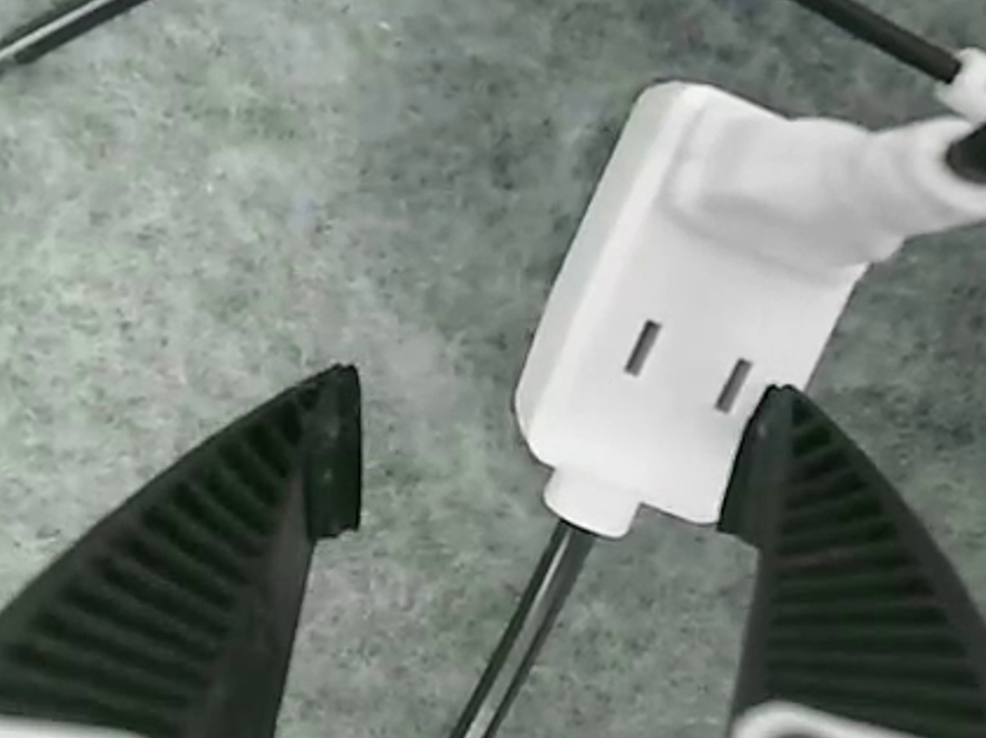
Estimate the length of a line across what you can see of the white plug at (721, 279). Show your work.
Actual size ≈ 3.4 cm
Edges: (608, 172), (813, 367)
Size in the image = √((813 - 608)² + (367 - 172)²) = 283 px
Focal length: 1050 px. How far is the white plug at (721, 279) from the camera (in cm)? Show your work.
Distance from the camera = focal length × actual size / size in the image = 1050 × 3.4 / 283 = 12.6 cm
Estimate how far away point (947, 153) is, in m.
0.083
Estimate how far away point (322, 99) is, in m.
0.140
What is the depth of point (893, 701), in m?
0.081
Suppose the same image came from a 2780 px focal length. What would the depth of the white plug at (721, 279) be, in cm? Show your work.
Distance from the camera = focal length × actual size / size in the image = 2780 × 3.4 / 283 = 33.4 cm
